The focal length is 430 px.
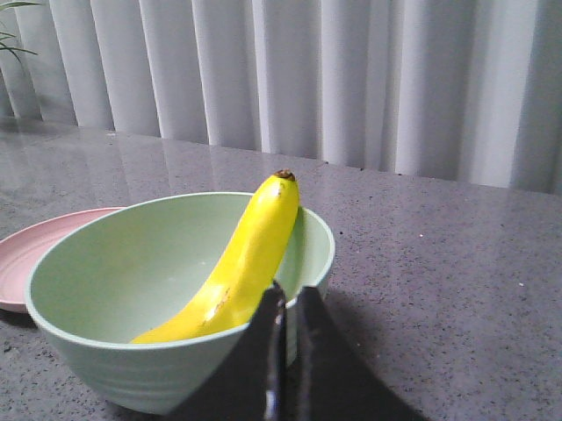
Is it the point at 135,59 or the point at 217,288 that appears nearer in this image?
the point at 217,288

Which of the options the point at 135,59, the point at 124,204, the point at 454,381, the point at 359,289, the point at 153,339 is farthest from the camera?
the point at 135,59

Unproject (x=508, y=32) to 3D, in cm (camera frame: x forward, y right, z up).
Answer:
(55.7, 28.8, 21.7)

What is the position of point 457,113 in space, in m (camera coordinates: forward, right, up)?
(0.632, 0.252, 0.128)

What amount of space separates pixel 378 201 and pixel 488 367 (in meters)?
0.309

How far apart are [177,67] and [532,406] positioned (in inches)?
32.18

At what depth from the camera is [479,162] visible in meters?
0.638

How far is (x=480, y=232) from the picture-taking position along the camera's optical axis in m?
0.493

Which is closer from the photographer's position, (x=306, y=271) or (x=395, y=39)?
(x=306, y=271)

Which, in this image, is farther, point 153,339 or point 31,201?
point 31,201

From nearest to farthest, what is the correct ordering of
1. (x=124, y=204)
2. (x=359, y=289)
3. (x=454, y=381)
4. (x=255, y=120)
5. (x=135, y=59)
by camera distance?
(x=454, y=381)
(x=359, y=289)
(x=124, y=204)
(x=255, y=120)
(x=135, y=59)

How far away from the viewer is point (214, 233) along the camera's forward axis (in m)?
0.372

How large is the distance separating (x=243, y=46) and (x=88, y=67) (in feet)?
1.502

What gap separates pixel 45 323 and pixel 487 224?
46.5cm

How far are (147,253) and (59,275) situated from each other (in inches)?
2.99

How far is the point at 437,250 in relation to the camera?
0.462 m

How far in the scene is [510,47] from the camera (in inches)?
22.13

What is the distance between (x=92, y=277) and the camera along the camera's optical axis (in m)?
0.322

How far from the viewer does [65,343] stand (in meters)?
0.208

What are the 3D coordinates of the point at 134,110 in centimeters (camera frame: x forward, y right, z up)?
(99.9, -34.6, 20.9)

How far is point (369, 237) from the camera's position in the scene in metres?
0.496

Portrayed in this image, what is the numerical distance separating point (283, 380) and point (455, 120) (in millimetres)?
624

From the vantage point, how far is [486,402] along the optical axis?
0.280 m
